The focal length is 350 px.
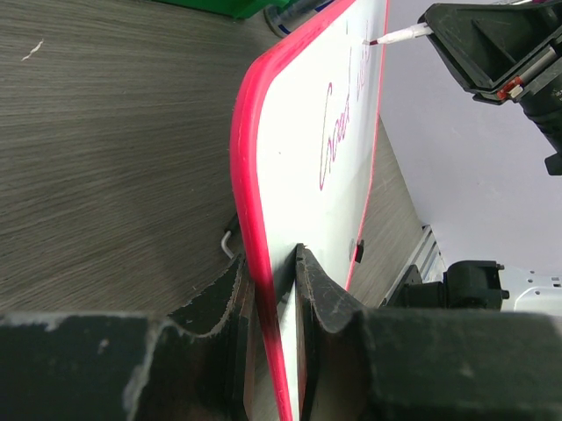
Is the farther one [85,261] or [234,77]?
[234,77]

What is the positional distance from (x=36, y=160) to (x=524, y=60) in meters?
0.357

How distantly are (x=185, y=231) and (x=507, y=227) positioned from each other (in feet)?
2.382

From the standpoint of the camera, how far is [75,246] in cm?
21.7

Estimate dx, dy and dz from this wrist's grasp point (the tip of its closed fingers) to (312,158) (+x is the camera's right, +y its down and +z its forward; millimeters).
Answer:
(17, -42, 3)

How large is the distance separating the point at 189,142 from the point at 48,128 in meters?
0.114

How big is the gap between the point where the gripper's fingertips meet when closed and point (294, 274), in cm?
1.2

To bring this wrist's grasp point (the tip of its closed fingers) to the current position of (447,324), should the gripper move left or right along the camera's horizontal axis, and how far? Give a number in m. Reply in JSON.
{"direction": "right", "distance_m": 0.019}

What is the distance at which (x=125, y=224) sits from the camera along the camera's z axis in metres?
0.247

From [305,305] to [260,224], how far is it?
0.092 ft

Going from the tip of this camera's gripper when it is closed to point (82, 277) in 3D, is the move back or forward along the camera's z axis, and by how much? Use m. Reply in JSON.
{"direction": "forward", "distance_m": 0.066}

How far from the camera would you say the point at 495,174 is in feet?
2.354

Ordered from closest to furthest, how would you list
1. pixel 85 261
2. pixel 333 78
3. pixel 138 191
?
pixel 333 78 < pixel 85 261 < pixel 138 191

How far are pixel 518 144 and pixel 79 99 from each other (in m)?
0.758

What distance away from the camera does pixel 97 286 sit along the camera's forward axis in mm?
222

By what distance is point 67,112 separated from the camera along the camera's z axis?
0.236 m

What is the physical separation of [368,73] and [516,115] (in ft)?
1.800

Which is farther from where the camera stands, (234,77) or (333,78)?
(234,77)

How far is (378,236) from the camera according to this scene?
1.929ft

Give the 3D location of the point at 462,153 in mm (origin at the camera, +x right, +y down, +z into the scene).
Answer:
(389, -128, 738)

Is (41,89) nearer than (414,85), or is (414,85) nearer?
(41,89)

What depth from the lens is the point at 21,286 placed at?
191mm

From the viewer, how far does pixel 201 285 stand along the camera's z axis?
0.284 m

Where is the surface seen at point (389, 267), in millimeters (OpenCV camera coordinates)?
(184, 95, 590)

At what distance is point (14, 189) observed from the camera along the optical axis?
20.0cm

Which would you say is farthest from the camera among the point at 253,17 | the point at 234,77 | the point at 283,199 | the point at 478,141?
the point at 478,141

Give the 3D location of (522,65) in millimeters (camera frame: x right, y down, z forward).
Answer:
(189, -115, 267)
